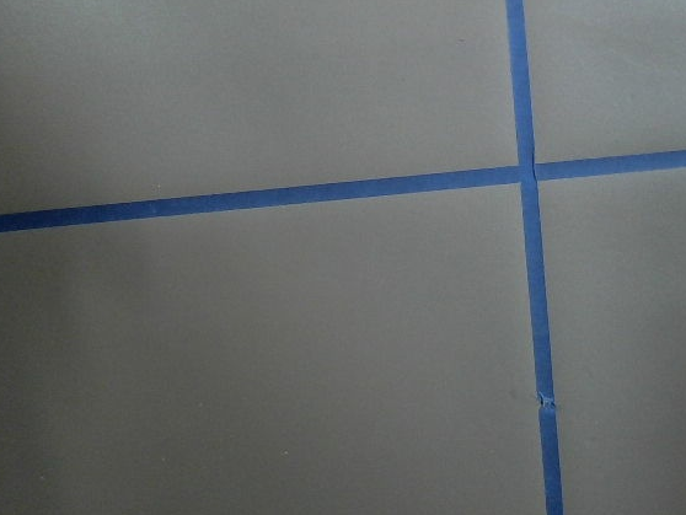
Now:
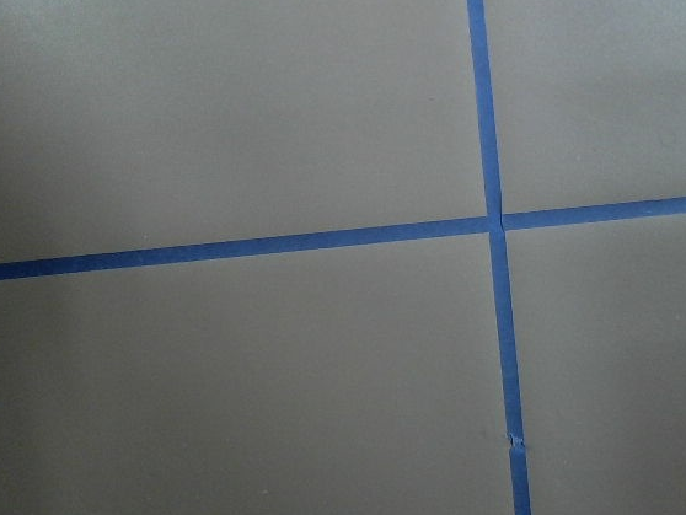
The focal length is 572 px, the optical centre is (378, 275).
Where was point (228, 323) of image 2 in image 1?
[246, 278]
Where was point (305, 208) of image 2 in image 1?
[327, 156]
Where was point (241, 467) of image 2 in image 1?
[260, 427]
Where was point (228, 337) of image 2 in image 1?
[246, 292]
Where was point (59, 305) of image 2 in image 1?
[69, 258]
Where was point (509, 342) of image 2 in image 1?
[540, 298]
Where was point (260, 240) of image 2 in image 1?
[279, 190]
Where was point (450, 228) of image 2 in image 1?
[480, 178]
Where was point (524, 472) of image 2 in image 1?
[554, 433]
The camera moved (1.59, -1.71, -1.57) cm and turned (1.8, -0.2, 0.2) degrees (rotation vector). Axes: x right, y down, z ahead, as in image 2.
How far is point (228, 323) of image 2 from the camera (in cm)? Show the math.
Match in image 1: (246, 278)
Lens distortion: small
With the camera's turn undone = (246, 278) rotated by (-1.8, 0.2, -0.2) degrees = (248, 296)
Disparity in y = 296 - 323 = -27 px
Pixels from centre = 296 - 275 = 21 px
Depth = (focal length · move down - pixels from centre · move ahead) / disparity = (572 · (-1.71) - 21 · (-1.57)) / (-27) = (-978.12 - (-32.97)) / (-27) = -945.15 / (-27) = 35.0 cm
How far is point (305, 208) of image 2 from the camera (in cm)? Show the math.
Match in image 1: (327, 156)
Lens distortion: small
With the camera's turn undone = (327, 156) rotated by (-1.8, 0.2, -0.2) degrees = (329, 175)
Disparity in y = 175 - 208 = -33 px
Pixels from centre = 175 - 275 = -100 px
Depth = (focal length · move down - pixels from centre · move ahead) / disparity = (572 · (-1.71) - (-100) · (-1.57)) / (-33) = (-978.12 - 157) / (-33) = -1135.12 / (-33) = 34.4 cm
